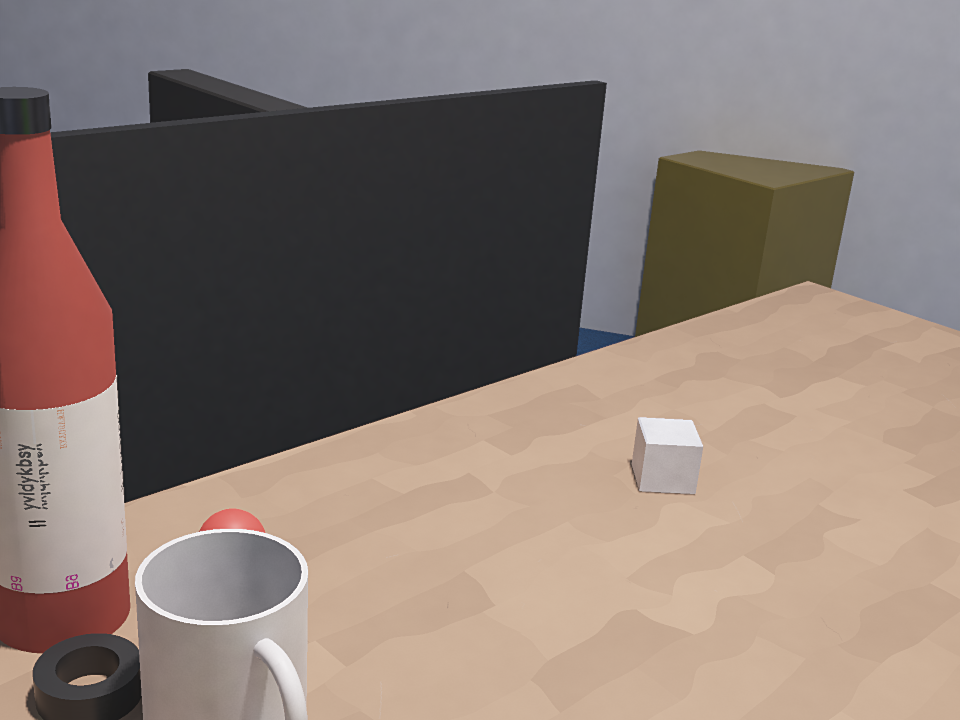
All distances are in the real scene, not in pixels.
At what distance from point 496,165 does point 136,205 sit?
48.3cm

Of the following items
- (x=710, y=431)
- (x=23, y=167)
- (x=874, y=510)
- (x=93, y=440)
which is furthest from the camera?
(x=710, y=431)

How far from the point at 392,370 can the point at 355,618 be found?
74.6 cm

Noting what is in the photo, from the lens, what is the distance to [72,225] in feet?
3.479

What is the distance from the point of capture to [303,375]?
131.5 cm

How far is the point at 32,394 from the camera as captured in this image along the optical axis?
570 millimetres

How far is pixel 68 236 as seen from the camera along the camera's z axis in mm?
579

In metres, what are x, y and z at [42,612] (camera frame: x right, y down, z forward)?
(-0.238, 0.137, 0.620)

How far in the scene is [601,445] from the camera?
2.986ft

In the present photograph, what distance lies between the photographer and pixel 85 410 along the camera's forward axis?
1.930ft

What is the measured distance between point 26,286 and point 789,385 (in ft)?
2.318

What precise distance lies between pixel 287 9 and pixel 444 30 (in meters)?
0.511

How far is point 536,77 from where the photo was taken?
342.1 centimetres

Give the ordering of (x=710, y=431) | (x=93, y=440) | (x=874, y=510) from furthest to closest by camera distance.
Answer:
(x=710, y=431)
(x=874, y=510)
(x=93, y=440)

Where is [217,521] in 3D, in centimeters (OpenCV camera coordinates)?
(-15.9, 9.8, 69.2)

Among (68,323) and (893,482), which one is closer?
(68,323)

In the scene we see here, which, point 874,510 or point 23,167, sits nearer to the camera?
point 23,167

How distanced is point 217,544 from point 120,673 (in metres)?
0.084

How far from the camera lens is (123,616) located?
0.659 meters

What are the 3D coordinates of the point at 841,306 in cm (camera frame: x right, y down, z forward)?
(40.0, -5.9, 126.0)

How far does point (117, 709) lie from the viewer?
1.918 ft

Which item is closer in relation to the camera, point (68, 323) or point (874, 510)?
point (68, 323)

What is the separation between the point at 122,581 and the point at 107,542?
0.115ft
